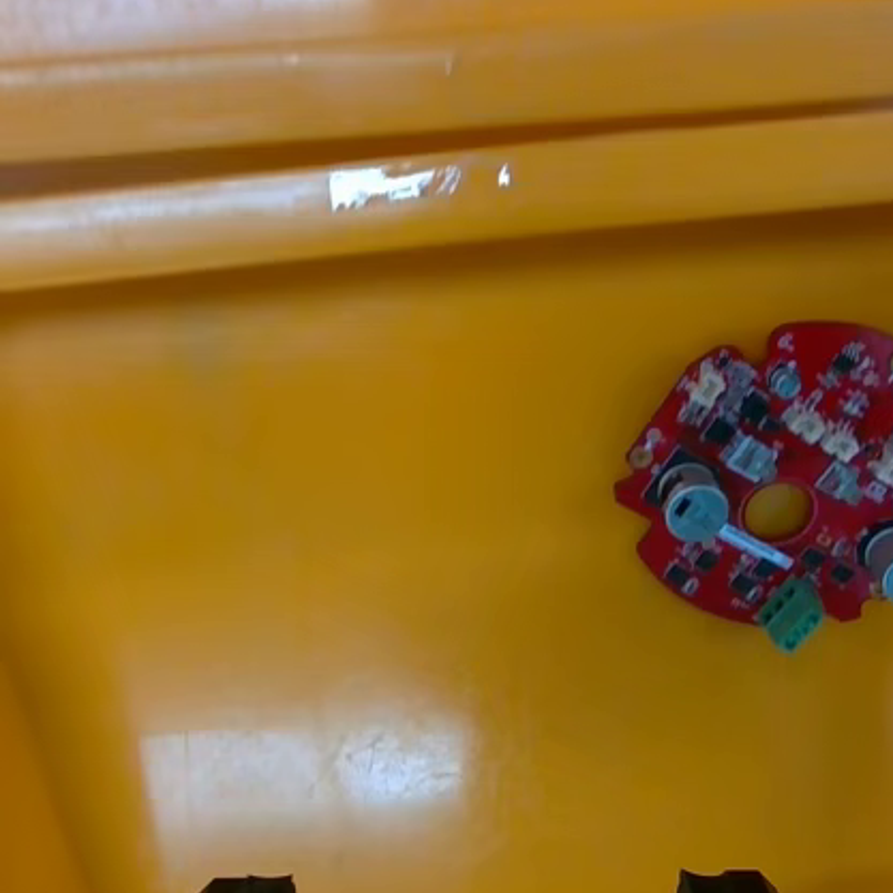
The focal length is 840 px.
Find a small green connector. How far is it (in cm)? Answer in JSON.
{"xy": [793, 613], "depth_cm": 24.2}
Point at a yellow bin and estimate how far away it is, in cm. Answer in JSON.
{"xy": [341, 290], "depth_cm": 21.1}
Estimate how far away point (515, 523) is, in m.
0.24
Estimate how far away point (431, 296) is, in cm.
21.3
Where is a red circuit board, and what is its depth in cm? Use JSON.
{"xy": [887, 435], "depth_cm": 21.9}
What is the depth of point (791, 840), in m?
0.28
